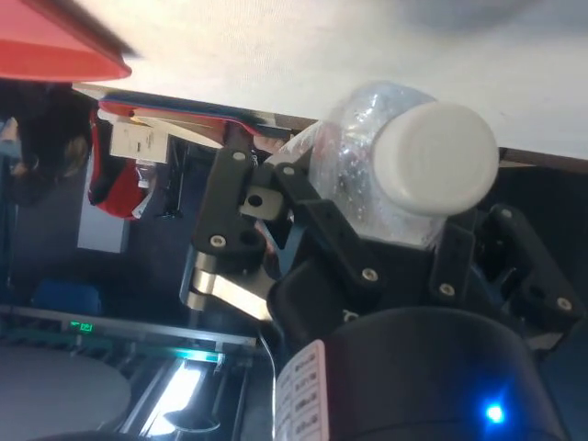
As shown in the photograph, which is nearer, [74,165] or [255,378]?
[74,165]

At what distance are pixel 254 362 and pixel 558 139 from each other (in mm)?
4235

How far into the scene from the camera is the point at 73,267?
14.959ft

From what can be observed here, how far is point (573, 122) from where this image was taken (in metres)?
0.485

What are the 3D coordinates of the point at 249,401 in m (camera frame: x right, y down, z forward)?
(-0.350, 1.298, 4.243)

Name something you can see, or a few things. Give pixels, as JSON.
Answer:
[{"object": "white cap", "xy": [435, 165]}]

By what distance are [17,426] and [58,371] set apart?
66.2cm

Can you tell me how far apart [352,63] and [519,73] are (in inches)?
4.16

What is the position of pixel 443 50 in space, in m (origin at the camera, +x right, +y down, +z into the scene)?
(0.082, -0.100, 0.313)

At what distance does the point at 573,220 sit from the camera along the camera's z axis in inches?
55.87

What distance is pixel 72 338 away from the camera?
4.390 metres

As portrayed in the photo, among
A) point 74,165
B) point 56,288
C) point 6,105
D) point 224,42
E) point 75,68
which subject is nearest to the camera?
point 224,42

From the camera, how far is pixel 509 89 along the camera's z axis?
39.1 centimetres

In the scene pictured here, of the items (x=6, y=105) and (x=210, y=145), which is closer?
(x=210, y=145)

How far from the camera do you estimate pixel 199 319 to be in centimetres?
459.2

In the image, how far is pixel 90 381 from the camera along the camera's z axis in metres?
3.772

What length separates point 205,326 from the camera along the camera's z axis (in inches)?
181.04

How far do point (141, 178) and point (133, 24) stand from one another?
146.3cm
